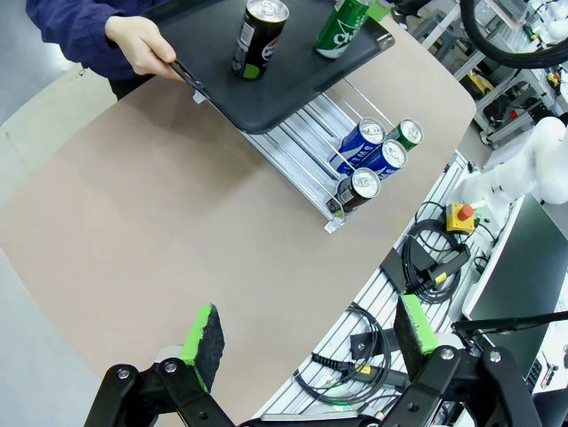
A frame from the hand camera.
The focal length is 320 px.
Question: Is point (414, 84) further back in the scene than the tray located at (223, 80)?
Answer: Yes.

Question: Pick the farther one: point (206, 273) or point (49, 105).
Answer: point (49, 105)

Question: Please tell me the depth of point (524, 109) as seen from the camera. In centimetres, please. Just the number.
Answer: 177.3

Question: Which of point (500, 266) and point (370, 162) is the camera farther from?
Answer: point (500, 266)

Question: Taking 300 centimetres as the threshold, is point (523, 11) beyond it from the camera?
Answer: No.

